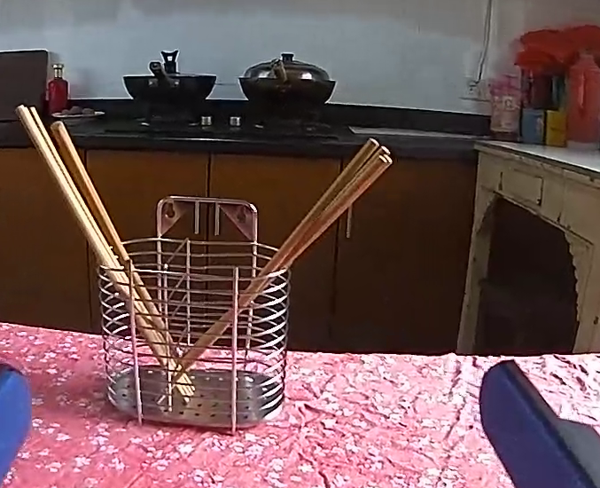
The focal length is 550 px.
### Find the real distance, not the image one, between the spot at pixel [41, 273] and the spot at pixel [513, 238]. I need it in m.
I get 1.415 m.

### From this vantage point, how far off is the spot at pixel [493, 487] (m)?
Looks like 0.346 m.

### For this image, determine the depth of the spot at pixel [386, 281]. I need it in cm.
160.4 cm from the camera.

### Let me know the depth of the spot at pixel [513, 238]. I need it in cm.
Estimated at 143.2 cm.

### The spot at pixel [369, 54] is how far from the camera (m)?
Roughly 1.975 m.

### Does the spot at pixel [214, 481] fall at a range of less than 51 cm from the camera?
Yes

